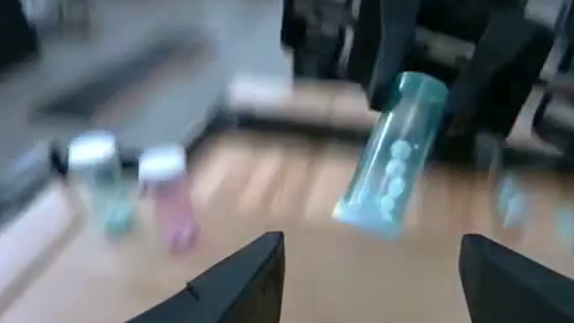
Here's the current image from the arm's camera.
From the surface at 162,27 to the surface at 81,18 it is 650mm.
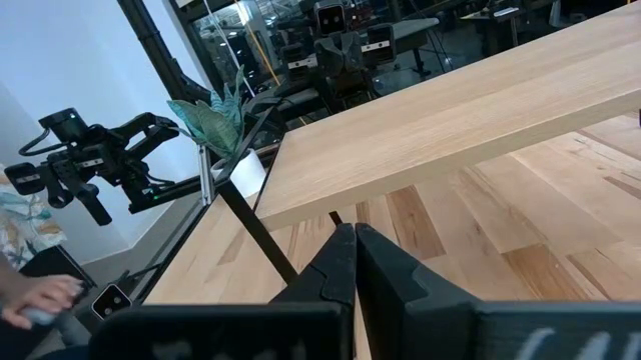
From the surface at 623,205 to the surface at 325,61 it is 432mm.
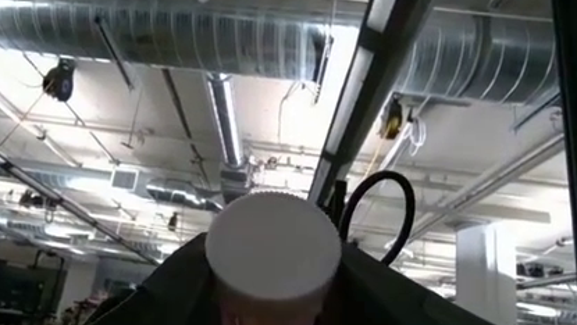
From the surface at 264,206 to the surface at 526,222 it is 5212mm.
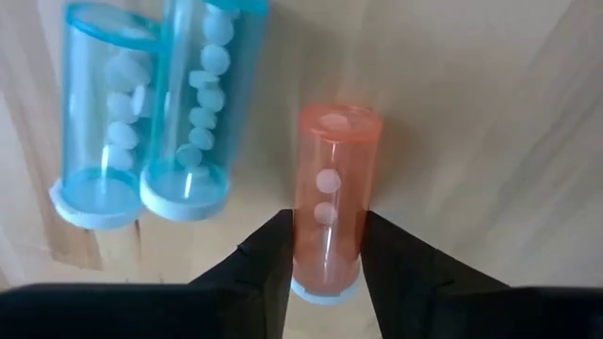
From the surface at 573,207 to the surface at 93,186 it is 152mm.
